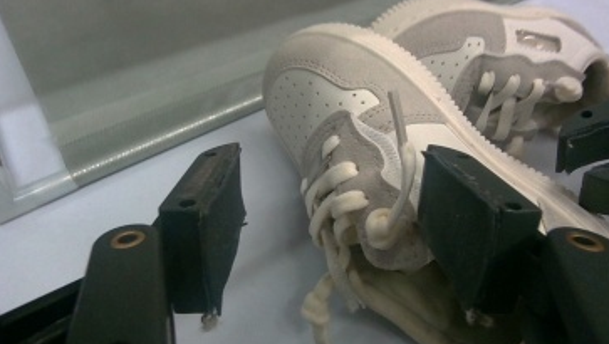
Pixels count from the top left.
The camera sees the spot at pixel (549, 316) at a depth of 6.6cm.
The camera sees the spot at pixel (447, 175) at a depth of 8.5cm.
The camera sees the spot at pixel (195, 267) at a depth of 7.3cm.
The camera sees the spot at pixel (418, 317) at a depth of 13.4cm.
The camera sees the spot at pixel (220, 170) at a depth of 8.9cm.
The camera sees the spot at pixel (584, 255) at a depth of 6.3cm.
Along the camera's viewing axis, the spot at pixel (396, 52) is 14.2cm out.
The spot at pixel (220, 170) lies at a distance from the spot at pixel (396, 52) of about 9.1cm.
